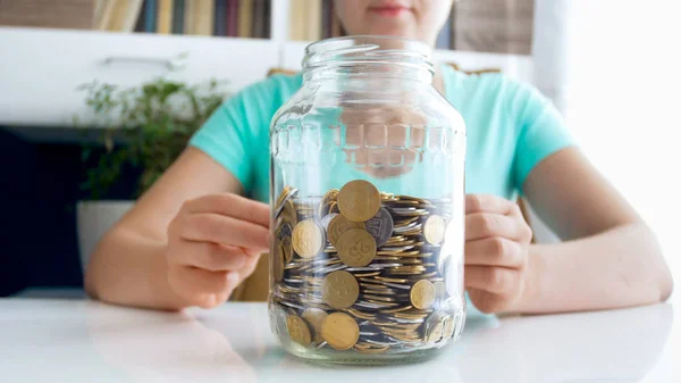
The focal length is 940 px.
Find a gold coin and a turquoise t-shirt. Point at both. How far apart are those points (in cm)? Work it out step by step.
Gold coin: at (359, 200), depth ≈ 57.9 cm
Turquoise t-shirt: at (476, 97), depth ≈ 112.3 cm
Difference in the image plane ≈ 19.1 cm
Depth difference = 112.3 − 57.9 = 54.4 cm
Total distance = √(difference in the image plane² + depth difference²) = √(19.1² + 54.4²) = 57.7 cm
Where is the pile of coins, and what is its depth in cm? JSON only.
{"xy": [363, 271], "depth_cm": 57.7}
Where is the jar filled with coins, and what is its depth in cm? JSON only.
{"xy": [367, 207], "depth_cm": 57.9}
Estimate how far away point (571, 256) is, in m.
0.83
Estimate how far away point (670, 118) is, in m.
1.19
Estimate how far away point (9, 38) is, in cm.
138.2
